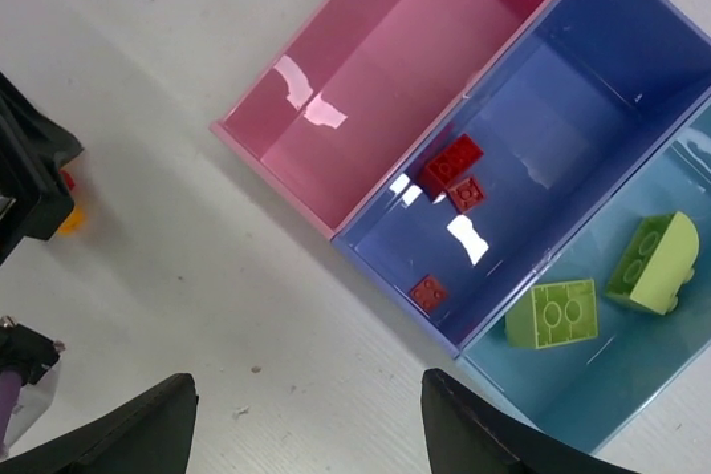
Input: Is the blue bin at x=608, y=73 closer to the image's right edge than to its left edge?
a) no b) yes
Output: b
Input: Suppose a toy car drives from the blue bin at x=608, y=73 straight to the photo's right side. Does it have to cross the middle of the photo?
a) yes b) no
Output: b
